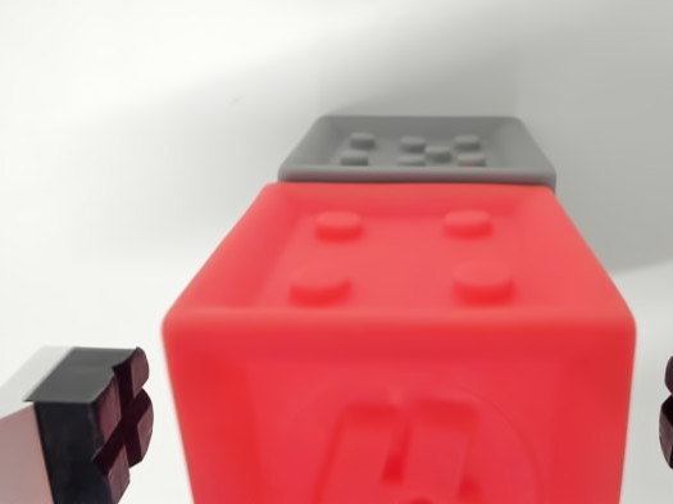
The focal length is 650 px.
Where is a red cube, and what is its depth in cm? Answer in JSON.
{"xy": [380, 343], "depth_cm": 7.6}
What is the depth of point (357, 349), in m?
0.076
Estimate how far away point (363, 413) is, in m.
0.079
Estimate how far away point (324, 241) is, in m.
0.098
